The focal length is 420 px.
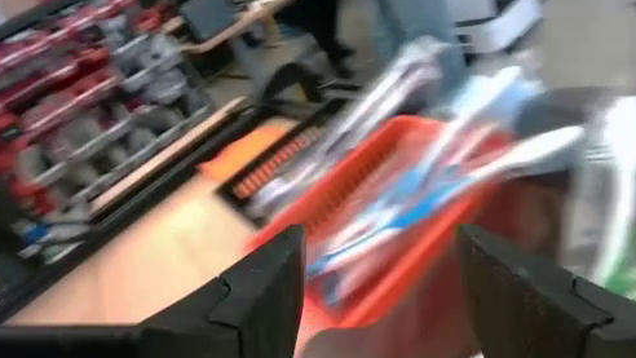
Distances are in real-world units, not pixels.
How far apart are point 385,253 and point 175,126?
2.042m

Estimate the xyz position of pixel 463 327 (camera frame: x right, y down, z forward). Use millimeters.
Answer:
(75, 77, 214)

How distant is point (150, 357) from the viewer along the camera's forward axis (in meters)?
0.037

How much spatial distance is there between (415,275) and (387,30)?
1.803 metres

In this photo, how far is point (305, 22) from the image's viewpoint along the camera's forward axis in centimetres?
284.9

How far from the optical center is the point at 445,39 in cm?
174.7

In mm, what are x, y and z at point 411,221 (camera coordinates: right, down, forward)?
(52, 24, 231)

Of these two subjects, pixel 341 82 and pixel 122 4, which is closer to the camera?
pixel 122 4

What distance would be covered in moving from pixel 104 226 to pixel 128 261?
0.090 metres

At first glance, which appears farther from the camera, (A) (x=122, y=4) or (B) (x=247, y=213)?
(A) (x=122, y=4)

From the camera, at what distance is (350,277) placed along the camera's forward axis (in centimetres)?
25.6

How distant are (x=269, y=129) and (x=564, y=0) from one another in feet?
8.382

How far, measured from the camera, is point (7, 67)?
1774 mm

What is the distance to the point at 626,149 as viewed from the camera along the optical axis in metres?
0.159

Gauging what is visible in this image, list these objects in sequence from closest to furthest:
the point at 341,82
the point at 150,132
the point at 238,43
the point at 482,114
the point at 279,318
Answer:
the point at 279,318, the point at 482,114, the point at 150,132, the point at 238,43, the point at 341,82

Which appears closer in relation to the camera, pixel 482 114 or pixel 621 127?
pixel 621 127

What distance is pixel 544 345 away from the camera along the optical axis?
66 mm

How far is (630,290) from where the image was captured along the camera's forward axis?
0.148m

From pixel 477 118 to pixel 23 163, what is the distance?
7.062 feet

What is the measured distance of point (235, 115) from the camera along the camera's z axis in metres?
0.624

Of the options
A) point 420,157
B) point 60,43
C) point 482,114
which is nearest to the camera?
point 482,114

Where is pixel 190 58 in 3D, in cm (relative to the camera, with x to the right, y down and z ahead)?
(-62.9, -59.6, 208.1)

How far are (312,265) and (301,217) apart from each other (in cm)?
3.5
